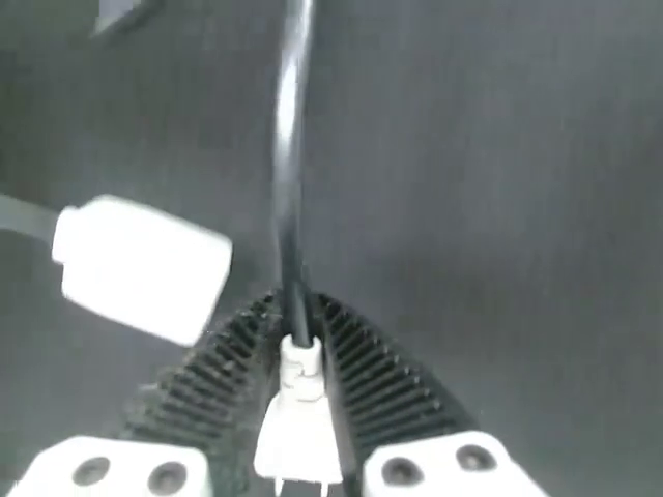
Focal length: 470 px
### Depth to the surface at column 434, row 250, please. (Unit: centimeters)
about 16.8cm

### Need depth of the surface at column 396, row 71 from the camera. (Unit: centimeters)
about 14.1cm

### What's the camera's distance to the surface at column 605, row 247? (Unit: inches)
about 6.6in

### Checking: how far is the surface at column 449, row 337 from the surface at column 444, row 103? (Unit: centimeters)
about 9.0cm

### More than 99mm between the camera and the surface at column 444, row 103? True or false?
true

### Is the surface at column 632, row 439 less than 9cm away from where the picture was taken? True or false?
false

